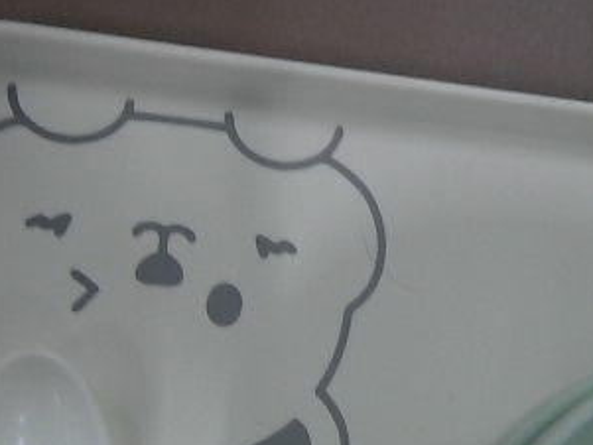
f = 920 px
So how far away from us is pixel column 170, row 32 in this picture? Give it in meters. Roughly is fine. Format: JSON Answer: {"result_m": 0.24}
Judging from the image, how far is pixel column 170, row 32 from pixel column 320, row 394? Give it in meters. Roughly is fine. Format: JSON Answer: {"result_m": 0.10}
Roughly how far is pixel column 452, row 87 from pixel column 550, row 363 in the actual scene? Give it in meters. Roughly is fine. Format: JSON Answer: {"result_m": 0.08}
please estimate depth for pixel column 180, row 422
Give it in meters. Roughly is fine. Format: JSON Answer: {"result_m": 0.23}
How far does the camera sit from pixel column 320, row 394? Give it in meters. Roughly is fine. Format: JSON Answer: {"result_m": 0.23}
Work out how far pixel column 180, row 422 is from pixel column 62, row 52. Give it in meters. Roughly is fine. Format: JSON Answer: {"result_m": 0.10}
how far away is pixel column 62, row 52 from the camera in this shot
Give it in meters. Roughly is fine. Format: JSON Answer: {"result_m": 0.23}
Estimate the camera's range to pixel column 452, row 87. Give it in meters. Roughly is fine. Format: JSON Answer: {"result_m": 0.24}
